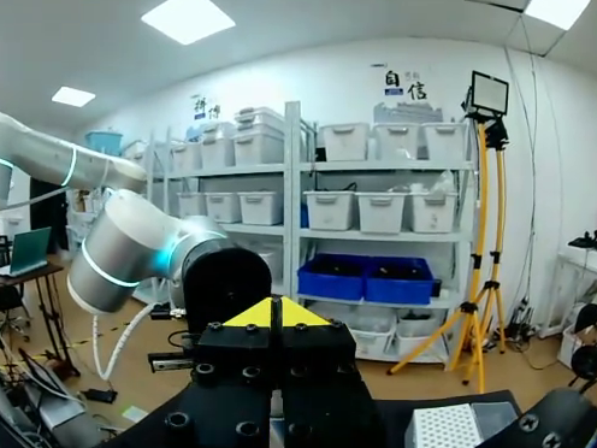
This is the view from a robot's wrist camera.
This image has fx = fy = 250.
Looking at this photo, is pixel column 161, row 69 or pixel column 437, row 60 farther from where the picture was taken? Pixel column 161, row 69
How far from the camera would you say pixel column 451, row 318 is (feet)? 4.1 feet
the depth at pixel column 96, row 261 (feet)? 0.8 feet
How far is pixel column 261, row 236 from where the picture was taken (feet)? 7.5 feet
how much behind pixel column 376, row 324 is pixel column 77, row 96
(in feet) 1.9 feet
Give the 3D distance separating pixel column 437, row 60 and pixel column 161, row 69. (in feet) 9.4 feet
